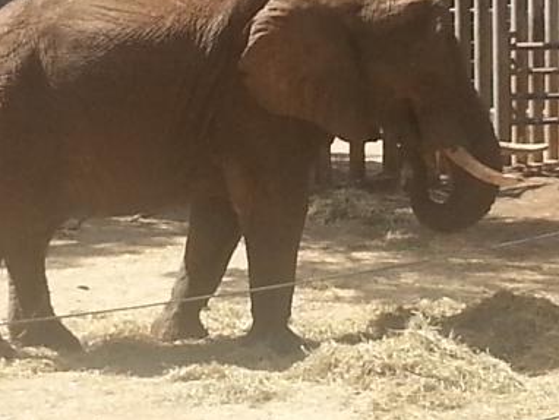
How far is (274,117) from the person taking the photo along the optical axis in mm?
9384

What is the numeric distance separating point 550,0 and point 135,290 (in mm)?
5826

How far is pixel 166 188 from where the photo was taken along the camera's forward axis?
9574 millimetres

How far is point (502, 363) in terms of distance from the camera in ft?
28.6

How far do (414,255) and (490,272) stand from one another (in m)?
0.91

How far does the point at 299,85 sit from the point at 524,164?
7.06 meters

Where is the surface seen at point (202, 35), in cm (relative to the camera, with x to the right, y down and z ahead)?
(-37, -83, 938)

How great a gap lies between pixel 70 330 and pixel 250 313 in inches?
36.6

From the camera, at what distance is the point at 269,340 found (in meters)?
9.29

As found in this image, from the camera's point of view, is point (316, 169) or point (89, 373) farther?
point (316, 169)

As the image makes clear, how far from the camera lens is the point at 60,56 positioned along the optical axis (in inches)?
367

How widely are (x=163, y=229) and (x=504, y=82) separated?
11.0ft

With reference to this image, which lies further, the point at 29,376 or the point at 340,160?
the point at 340,160

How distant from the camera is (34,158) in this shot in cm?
932

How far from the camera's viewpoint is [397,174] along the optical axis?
50.5 ft

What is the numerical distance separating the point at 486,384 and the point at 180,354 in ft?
5.31

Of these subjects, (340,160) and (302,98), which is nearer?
(302,98)

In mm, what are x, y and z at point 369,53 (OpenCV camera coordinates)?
(430, -748, 9372)

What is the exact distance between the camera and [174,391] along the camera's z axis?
8.46 metres

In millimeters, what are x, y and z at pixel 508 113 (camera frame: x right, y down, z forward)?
(1821, -768, 15646)

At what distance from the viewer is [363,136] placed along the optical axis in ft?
30.9
